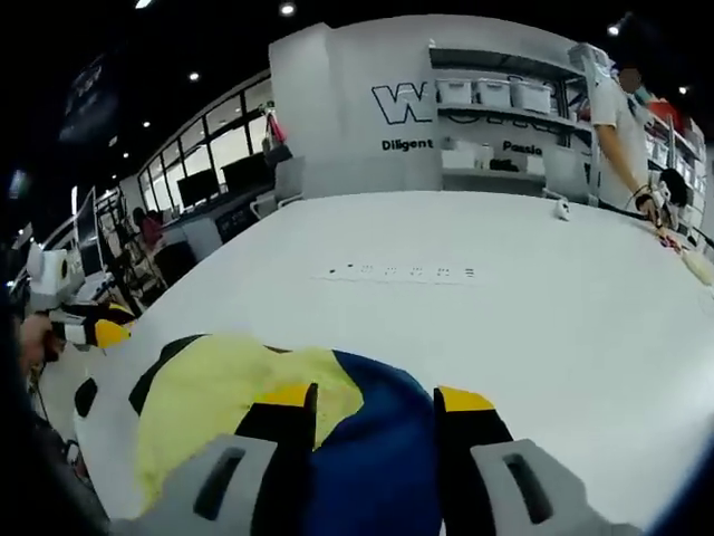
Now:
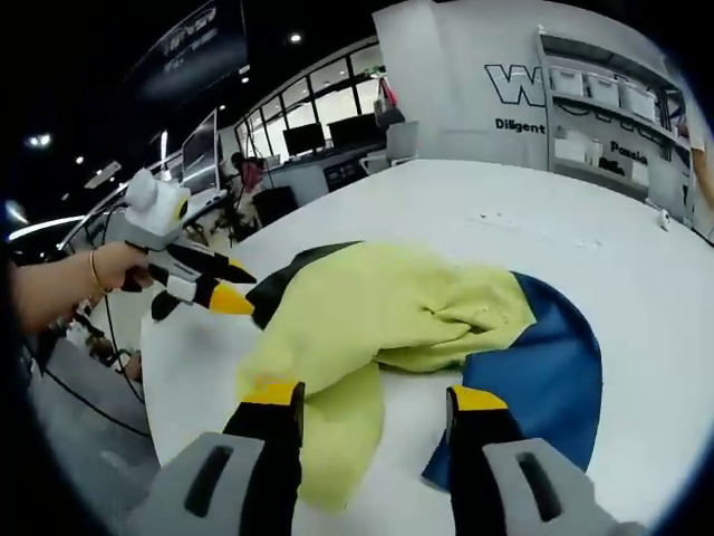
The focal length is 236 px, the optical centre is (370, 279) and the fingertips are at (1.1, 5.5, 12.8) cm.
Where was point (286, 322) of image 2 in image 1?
[148, 432]
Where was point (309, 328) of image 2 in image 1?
[163, 438]
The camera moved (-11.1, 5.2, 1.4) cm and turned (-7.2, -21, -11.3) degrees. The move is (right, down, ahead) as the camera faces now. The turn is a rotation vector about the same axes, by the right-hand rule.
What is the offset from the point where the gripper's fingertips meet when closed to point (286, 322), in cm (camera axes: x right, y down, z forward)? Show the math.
Same point in image 1: (148, 432)
Lens distortion: too large to triangulate
Depth by eye: about 18.8 cm
Right of the camera: about -7.1 cm
Down from the camera: about 3.6 cm
From the fingertips = (right, down, depth) - fingertips = (-7.1, 3.6, 18.8) - (1.1, 5.5, 12.8) = (-8.2, -1.9, 6.0) cm
Between the fingers? no
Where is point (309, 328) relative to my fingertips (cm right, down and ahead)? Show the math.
Same point in image 1: (163, 438)
Lens distortion: too large to triangulate
Depth by eye: about 17.6 cm
Right of the camera: about -4.7 cm
Down from the camera: about 3.8 cm
From the fingertips = (right, down, depth) - fingertips = (-4.7, 3.8, 17.6) - (1.1, 5.5, 12.8) = (-5.8, -1.7, 4.8) cm
Between the fingers? no
